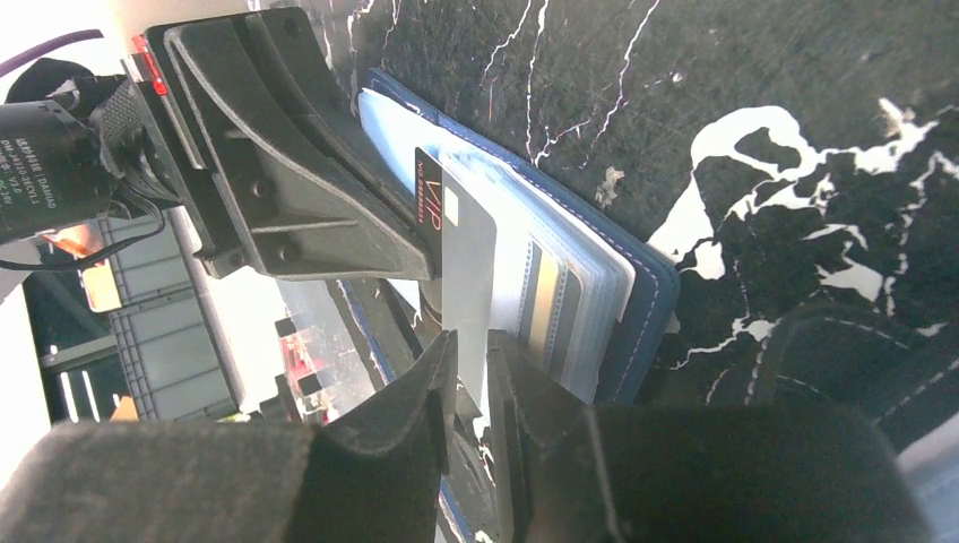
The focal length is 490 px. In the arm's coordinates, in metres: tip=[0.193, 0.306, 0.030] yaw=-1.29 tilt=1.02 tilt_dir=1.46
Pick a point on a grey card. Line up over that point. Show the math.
Grey card: at (469, 255)
Going straight down, the gripper lands at: (535, 313)
Gap right in the picture ≈ -0.020 m
Gap up in the picture ≈ 0.016 m
Picture right, in the arm's axes = (cos(yaw), sin(yaw)) = (cos(-1.29), sin(-1.29)) = (0.277, -0.961)
Picture up, in the arm's axes = (-sin(yaw), cos(yaw)) = (0.961, 0.277)
Move = gap right × picture right + gap up × picture up = -0.020 × (0.277, -0.961) + 0.016 × (0.961, 0.277) = (0.010, 0.024) m
New position = tip + move = (0.193, 0.306) + (0.010, 0.024) = (0.203, 0.330) m
Length of the move = √(0.010² + 0.024²) = 0.026 m
Already lined up (within 0.02 m)? 0.026 ≥ 0.02, so no
